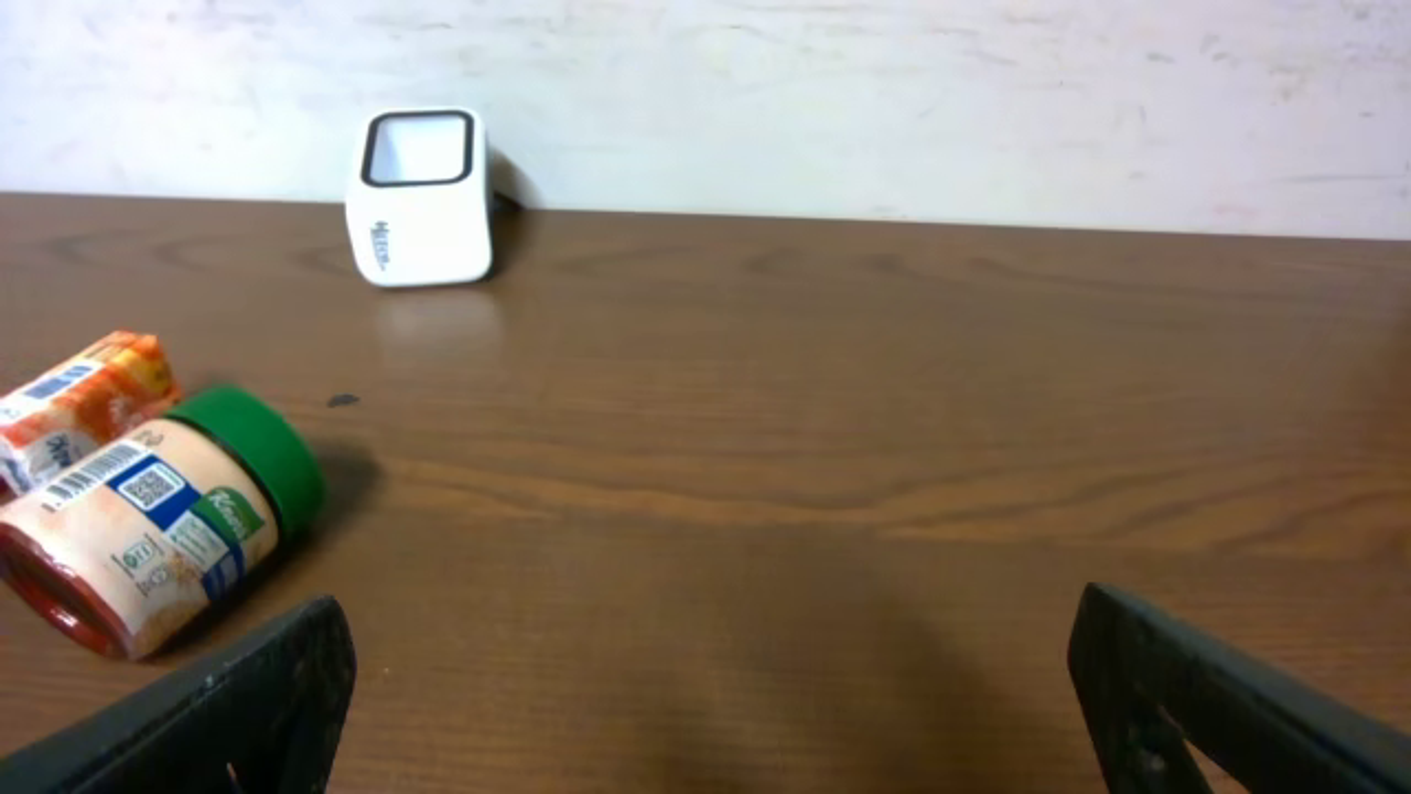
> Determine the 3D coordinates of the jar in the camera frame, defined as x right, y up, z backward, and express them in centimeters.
(-17.9, -4.1, -23.2)
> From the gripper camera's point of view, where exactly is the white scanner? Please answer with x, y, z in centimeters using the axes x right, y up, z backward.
(-17.3, 12.0, -44.1)
